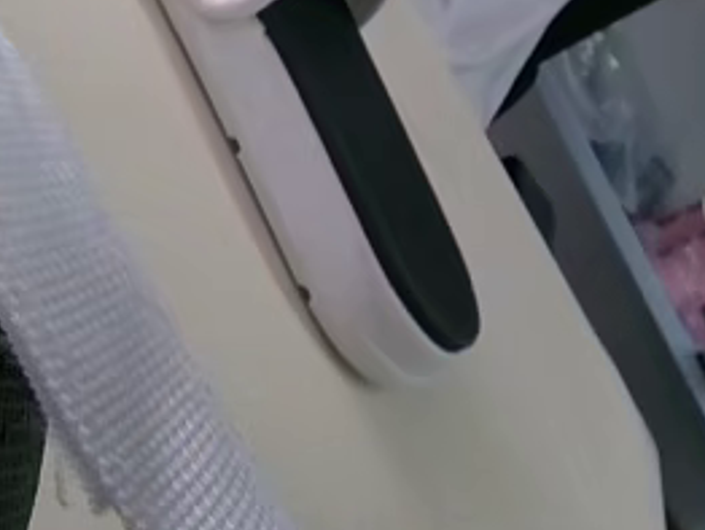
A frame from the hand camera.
range the spot at (57, 270) to the spot at (291, 353) (mm):
204
range the spot at (114, 33) to the spot at (329, 316) (mm):
95
range the spot at (248, 25) to the spot at (332, 394) (mm):
102
depth of the spot at (232, 165) (mm):
292
the spot at (291, 353) distance from viewpoint (mm):
278
the spot at (332, 394) distance from viewpoint (mm):
289
additional distance the spot at (248, 25) beyond the spot at (57, 270) (mm):
211
the spot at (329, 316) observed depth (mm):
292
